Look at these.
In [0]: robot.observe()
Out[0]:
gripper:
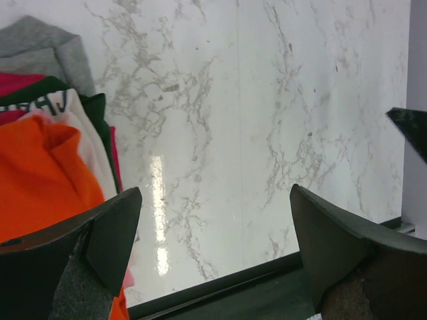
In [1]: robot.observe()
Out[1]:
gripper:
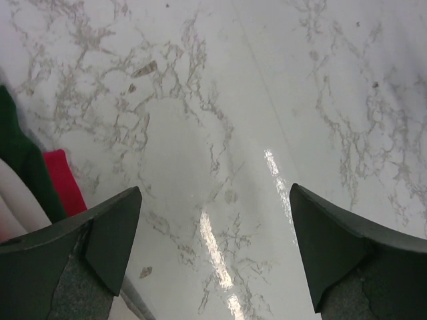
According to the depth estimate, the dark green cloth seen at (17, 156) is 14 centimeters from the camera.
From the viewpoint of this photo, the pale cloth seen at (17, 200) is 13 centimeters away.
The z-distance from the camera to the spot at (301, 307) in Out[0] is 52 centimeters.
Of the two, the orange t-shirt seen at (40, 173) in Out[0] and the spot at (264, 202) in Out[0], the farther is the spot at (264, 202) in Out[0].
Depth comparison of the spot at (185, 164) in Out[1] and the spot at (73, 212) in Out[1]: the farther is the spot at (185, 164) in Out[1].
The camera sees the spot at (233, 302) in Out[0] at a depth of 44 centimeters.
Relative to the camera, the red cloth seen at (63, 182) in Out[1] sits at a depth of 18 centimeters.
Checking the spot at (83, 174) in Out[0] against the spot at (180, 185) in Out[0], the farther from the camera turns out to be the spot at (180, 185) in Out[0].
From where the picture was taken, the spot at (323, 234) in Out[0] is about 10 centimeters away.
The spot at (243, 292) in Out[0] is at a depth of 45 centimeters.
